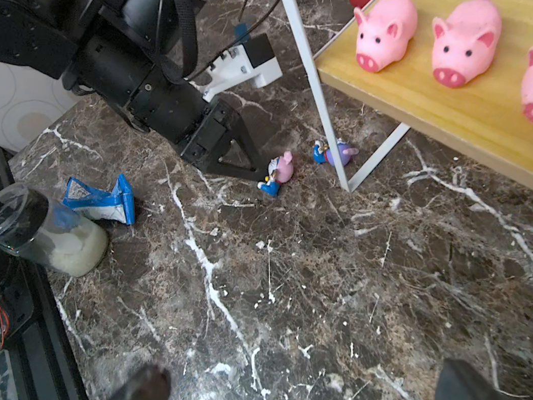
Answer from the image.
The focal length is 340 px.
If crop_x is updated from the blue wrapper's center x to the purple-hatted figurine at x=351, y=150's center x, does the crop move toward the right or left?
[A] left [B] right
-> [B]
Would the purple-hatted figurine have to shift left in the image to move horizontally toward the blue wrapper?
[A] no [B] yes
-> [B]
